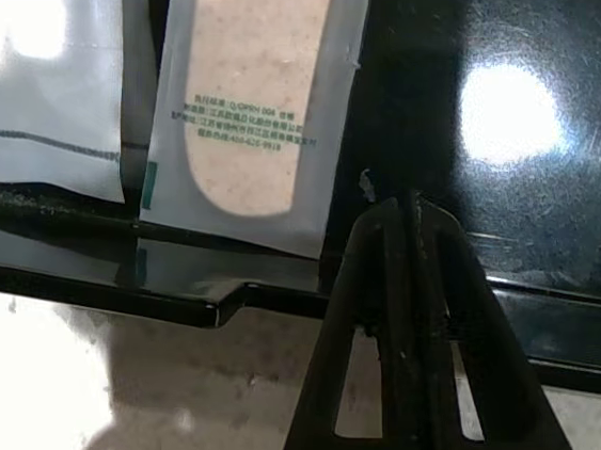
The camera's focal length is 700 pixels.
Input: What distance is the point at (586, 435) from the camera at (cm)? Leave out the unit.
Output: 15.7
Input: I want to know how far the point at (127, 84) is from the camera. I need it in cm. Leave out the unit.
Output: 15.8
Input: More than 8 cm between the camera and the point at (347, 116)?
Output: yes
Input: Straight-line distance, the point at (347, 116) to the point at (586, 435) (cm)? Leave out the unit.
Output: 9.3
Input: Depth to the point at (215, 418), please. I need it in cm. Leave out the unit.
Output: 16.7
